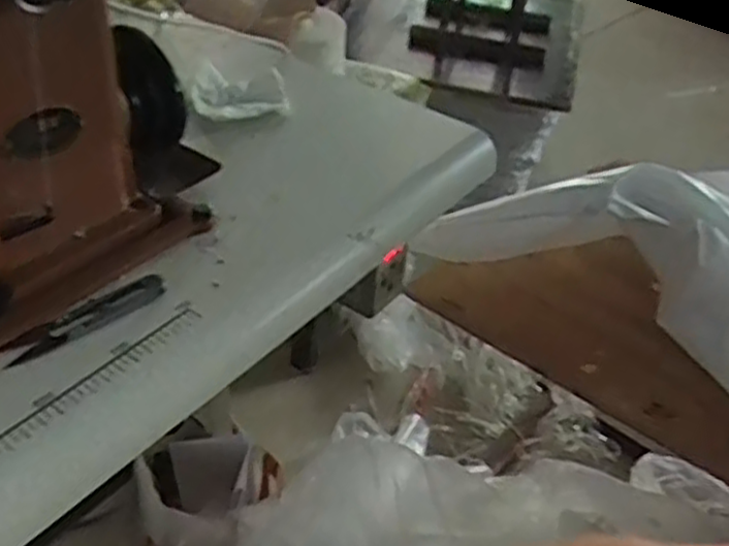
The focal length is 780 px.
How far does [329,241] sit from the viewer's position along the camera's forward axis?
0.563 meters

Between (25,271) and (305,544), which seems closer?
(25,271)

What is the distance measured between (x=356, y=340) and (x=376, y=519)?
2.317ft

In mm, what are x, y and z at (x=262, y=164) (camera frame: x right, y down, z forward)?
(-82, -88, 630)

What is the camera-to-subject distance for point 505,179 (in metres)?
1.874

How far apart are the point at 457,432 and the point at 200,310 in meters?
0.896

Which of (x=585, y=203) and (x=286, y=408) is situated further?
(x=286, y=408)

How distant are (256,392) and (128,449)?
3.487ft

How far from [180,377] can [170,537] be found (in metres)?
0.509

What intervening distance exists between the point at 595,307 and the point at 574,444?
1.742ft

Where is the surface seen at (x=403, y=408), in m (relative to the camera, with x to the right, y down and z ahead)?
(0.072, 0.251, 1.441)

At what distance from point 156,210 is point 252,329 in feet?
0.384

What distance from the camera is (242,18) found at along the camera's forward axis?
124.5cm

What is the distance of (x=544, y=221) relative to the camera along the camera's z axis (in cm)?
78.9

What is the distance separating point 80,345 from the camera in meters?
0.449

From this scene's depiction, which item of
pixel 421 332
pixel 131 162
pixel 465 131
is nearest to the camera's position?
pixel 131 162

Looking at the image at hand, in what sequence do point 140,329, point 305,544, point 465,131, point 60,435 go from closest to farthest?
point 60,435 < point 140,329 < point 465,131 < point 305,544

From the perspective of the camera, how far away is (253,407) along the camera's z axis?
1.493 m

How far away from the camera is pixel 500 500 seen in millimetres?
832

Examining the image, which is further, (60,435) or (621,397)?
(621,397)

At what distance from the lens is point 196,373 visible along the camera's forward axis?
46.7cm

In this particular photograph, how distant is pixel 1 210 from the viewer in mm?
451

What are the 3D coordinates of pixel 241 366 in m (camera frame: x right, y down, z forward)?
(-0.077, 0.059, 0.485)
